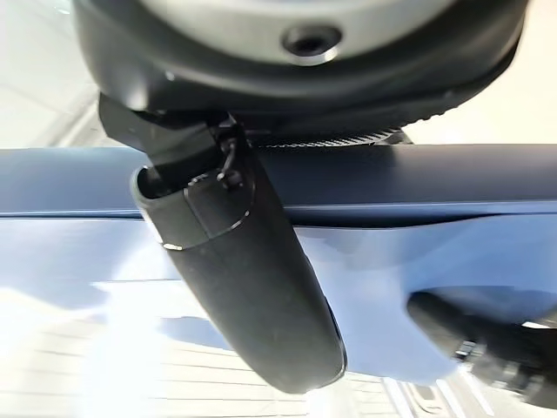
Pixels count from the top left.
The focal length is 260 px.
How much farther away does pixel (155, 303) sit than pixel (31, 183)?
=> ~4cm
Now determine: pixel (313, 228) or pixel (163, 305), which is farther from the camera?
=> pixel (163, 305)
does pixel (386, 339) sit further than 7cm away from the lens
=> yes
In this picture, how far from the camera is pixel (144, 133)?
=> ~6cm
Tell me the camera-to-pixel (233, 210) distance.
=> ~6cm
